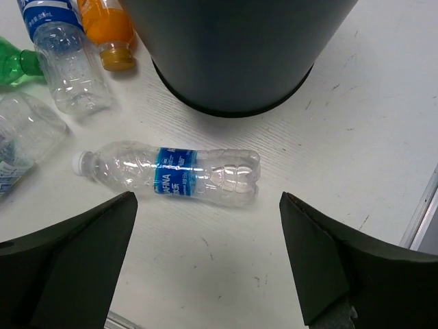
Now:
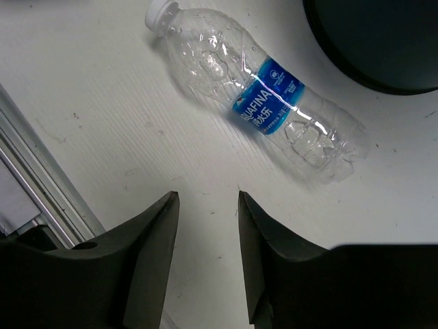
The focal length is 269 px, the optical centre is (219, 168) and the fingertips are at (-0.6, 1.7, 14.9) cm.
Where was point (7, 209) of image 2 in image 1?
out of view
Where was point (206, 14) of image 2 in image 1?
[103, 151]
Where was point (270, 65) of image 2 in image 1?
[160, 155]
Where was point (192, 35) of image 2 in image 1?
[105, 166]
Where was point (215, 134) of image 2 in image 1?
[163, 212]
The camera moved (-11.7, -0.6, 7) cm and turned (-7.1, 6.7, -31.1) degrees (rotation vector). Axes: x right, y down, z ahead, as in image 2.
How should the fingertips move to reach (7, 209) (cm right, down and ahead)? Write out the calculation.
In image 1: out of view, so can't triangulate
Depth by eye ≈ 26.6 cm
Right of the camera ≈ -21.2 cm
Down from the camera ≈ 4.1 cm
Offset = (right, down, depth) - fingertips = (-21.2, 4.1, 26.6) - (-0.6, 1.7, 14.9) = (-20.6, 2.4, 11.7) cm
If I closed now, would that point be between the fingertips? no
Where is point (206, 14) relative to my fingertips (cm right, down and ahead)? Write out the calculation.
In image 1: (103, 151)
Lens distortion: small
Without the rotation = (103, 151) rotated by (7.1, -6.7, 31.1) degrees = (98, 45)
Shift in x = 98 - 206 = -108 px
Pixels from centre = 98 - 219 = -121 px
Depth = (focal length × move right - pixels from centre × move ahead) / shift = (269 × (-11.7) - (-121) × 7) / (-108) = (-3147.3 - (-847)) / (-108) = -2300.3 / (-108) = 21.3 cm
Right of the camera ≈ -1.0 cm
Down from the camera ≈ -12.4 cm
Offset = (right, down, depth) - fingertips = (-1.0, -12.4, 21.3) - (-0.6, 1.7, 14.9) = (-0.4, -14.1, 6.4) cm
If I closed now, would that point be between the fingertips? no
